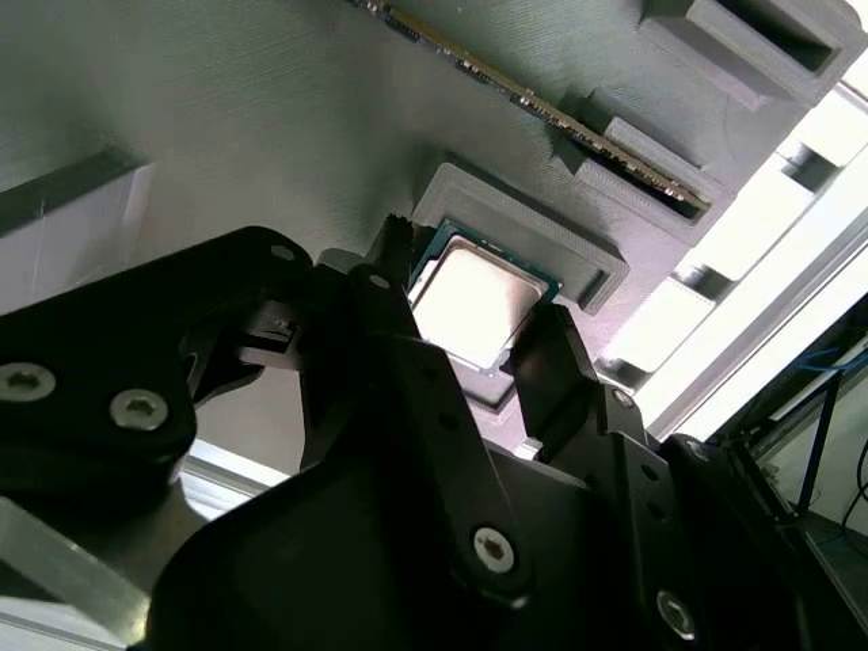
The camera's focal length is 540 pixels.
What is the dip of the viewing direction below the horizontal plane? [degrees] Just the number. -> 56
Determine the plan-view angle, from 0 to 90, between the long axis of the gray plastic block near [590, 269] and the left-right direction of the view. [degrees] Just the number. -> 28
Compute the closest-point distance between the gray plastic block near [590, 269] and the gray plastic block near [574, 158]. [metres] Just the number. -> 0.011
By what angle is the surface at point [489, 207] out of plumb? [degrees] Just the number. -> 83
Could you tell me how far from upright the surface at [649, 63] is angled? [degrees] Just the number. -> 90
